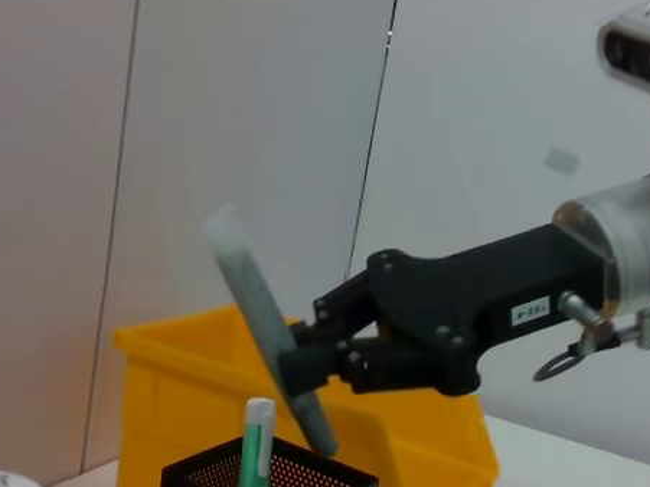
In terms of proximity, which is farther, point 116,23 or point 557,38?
point 557,38

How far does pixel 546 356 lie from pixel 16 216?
0.574 m

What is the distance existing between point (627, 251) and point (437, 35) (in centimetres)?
58.1

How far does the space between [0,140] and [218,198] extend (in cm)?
22.6

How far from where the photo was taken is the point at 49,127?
1.667 feet

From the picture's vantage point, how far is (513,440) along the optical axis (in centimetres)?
81.8

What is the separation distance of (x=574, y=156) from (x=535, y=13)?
0.144m

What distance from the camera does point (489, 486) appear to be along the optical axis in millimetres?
563

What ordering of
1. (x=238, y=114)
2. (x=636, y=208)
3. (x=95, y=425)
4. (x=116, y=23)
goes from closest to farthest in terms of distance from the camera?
1. (x=636, y=208)
2. (x=116, y=23)
3. (x=95, y=425)
4. (x=238, y=114)

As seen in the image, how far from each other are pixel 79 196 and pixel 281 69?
0.821 feet

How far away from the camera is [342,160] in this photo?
0.886m

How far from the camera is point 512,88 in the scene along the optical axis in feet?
2.904

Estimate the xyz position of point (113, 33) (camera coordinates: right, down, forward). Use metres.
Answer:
(-0.127, -0.126, 0.539)

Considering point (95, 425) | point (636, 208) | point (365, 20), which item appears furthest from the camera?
point (365, 20)

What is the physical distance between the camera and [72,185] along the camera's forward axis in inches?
21.09

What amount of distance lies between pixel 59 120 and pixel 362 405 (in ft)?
0.889

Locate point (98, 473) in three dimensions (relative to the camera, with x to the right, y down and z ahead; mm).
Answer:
(-157, 160, 610)

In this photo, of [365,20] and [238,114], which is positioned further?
[365,20]

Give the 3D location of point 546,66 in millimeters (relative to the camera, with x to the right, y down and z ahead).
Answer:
(217, -173, 871)

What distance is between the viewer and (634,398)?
863 mm

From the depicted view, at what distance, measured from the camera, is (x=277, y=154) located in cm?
75.8

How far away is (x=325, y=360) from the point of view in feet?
1.185

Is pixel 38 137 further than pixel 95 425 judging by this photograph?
No
